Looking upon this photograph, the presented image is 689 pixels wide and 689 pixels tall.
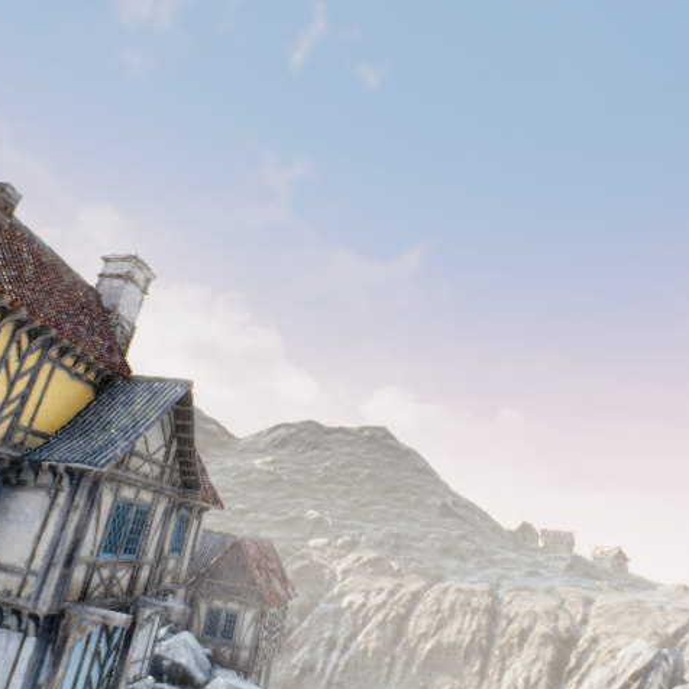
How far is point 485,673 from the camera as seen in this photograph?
4483 centimetres

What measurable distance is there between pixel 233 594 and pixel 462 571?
56.5 meters

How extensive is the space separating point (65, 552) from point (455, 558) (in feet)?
258

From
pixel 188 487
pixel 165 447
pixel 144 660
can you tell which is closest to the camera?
pixel 165 447

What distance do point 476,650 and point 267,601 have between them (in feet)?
114

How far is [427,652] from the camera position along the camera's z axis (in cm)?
4744

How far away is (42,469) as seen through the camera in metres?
10.9

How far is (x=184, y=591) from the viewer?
23.8 metres

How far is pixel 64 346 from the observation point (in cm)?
1171

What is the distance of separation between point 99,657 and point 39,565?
3.44 m

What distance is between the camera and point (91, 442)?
11327 millimetres

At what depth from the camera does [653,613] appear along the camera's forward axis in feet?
181

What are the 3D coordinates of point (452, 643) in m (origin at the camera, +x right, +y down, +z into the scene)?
(11.19, 31.52, 48.96)

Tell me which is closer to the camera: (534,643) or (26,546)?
(26,546)

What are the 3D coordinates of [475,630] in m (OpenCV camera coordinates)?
(14.09, 31.18, 50.74)

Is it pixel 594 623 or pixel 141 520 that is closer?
pixel 141 520

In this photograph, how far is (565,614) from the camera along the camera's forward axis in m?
54.4

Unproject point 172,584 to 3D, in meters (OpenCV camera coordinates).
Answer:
(-6.23, 8.67, 16.40)

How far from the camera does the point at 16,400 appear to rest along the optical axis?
1036cm

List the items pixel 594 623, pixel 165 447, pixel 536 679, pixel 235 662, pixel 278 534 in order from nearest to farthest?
1. pixel 165 447
2. pixel 235 662
3. pixel 536 679
4. pixel 594 623
5. pixel 278 534

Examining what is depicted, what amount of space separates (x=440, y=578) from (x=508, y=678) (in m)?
23.6

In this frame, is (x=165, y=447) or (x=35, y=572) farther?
(x=165, y=447)

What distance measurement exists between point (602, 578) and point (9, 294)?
95.6 meters
